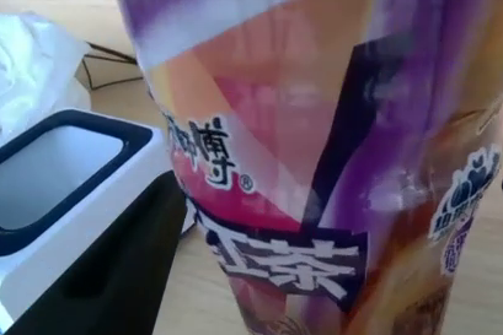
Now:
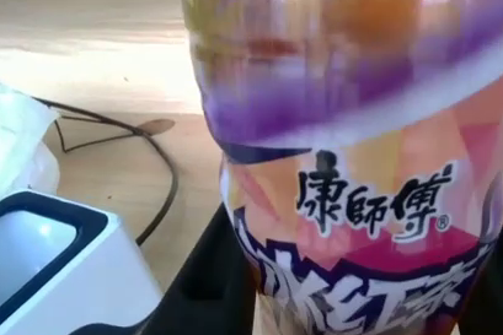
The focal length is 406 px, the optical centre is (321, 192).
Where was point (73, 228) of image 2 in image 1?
[120, 141]
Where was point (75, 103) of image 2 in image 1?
[100, 44]
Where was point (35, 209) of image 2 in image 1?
[81, 124]
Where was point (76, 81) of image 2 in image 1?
[102, 21]
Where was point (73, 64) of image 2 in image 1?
[98, 3]
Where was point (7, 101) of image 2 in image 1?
[43, 29]
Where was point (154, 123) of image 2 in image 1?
hidden
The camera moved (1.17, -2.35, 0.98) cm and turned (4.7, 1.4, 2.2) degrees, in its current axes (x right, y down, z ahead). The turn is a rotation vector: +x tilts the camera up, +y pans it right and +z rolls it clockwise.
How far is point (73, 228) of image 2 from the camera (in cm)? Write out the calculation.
Match in image 1: (120, 141)
Lens distortion: small
Without the rotation = (120, 141) rotated by (-4.7, -1.4, -2.2) degrees = (108, 182)
Disparity in y = 182 - 228 = -46 px
Pixels from centre = 182 - 192 = -10 px
Depth = (focal length * move down - pixels from centre * move ahead) / disparity = (406 * (-2.35) - (-10) * 0.98) / (-46) = (-954.1 - (-9.8)) / (-46) = -944.3 / (-46) = 20.5 cm
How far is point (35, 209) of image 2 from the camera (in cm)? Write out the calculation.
Match in image 1: (81, 124)
Lens distortion: small
Without the rotation = (81, 124) rotated by (-4.7, -1.4, -2.2) degrees = (68, 167)
Disparity in y = 167 - 209 = -42 px
Pixels from centre = 167 - 192 = -25 px
Depth = (focal length * move down - pixels from centre * move ahead) / disparity = (406 * (-2.35) - (-25) * 0.98) / (-42) = (-954.1 - (-24.5)) / (-42) = -929.6 / (-42) = 22.1 cm
